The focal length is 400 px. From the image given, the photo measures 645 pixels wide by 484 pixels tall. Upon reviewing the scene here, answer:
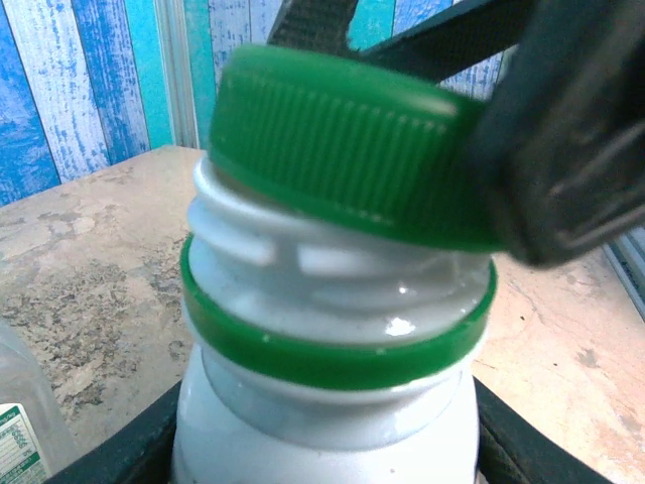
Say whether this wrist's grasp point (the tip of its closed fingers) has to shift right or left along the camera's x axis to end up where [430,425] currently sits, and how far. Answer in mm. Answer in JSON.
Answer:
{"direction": "right", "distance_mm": 16}

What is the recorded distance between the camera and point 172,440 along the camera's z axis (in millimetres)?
67

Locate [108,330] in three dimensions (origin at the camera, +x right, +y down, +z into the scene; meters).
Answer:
(-0.168, 0.068, 0.303)

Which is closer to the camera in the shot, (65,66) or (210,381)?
(210,381)

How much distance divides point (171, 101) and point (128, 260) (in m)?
0.464

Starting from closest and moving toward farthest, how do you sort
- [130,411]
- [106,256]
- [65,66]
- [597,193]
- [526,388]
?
[597,193] → [130,411] → [526,388] → [106,256] → [65,66]

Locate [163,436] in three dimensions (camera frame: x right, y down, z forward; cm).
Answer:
(-2.6, 3.2, 6.4)

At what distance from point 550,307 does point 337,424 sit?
1.190 feet

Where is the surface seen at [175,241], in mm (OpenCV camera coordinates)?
(-161, -1, 427)

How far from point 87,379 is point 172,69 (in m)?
0.627

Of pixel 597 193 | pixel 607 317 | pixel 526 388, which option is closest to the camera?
pixel 597 193

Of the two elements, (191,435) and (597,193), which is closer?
(597,193)

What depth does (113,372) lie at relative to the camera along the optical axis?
10.54 inches

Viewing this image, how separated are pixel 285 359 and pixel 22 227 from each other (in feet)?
1.688

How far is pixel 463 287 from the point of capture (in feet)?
0.192

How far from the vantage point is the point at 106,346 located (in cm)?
28.8

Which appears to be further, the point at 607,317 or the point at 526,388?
the point at 607,317

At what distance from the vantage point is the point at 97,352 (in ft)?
0.928

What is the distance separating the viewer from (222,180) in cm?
5.5

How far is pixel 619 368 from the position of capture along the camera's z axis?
29.1 cm

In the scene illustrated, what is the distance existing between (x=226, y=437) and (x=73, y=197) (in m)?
0.566

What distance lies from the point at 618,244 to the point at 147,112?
755 millimetres

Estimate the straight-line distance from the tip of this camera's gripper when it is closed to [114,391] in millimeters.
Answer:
219

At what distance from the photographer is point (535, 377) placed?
0.280 metres

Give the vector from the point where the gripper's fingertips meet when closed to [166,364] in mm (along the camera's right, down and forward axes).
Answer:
(-112, 53, 181)

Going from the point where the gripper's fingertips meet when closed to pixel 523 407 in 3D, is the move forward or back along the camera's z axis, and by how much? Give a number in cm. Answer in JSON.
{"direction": "forward", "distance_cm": 16.1}

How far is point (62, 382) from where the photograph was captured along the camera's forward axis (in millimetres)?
258
